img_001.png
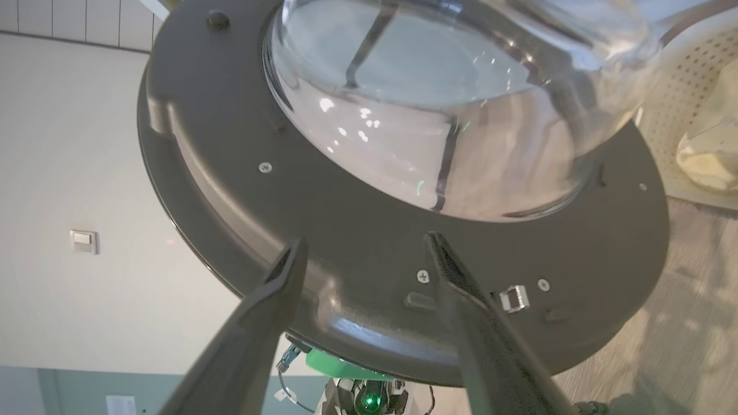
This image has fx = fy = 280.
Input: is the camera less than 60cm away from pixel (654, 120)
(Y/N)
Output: Y
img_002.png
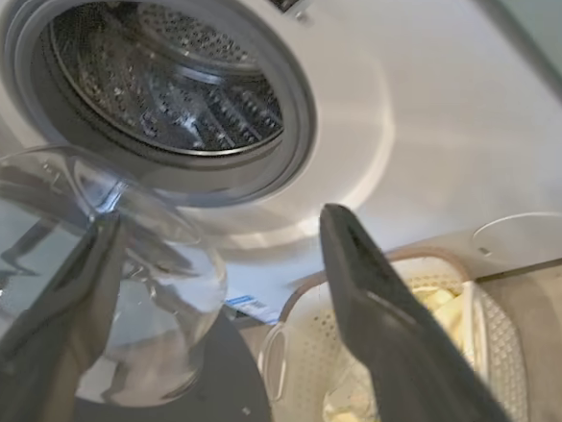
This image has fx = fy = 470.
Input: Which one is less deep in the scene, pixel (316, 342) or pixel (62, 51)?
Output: Pixel (62, 51) is nearer the lens.
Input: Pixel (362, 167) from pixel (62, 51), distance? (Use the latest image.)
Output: The distance is about 34.4cm.
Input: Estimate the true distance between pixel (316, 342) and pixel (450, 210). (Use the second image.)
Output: I get 29.6cm.
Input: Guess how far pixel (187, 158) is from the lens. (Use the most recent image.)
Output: I'd estimate 59.4cm.
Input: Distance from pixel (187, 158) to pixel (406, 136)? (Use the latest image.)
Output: ~28.5cm
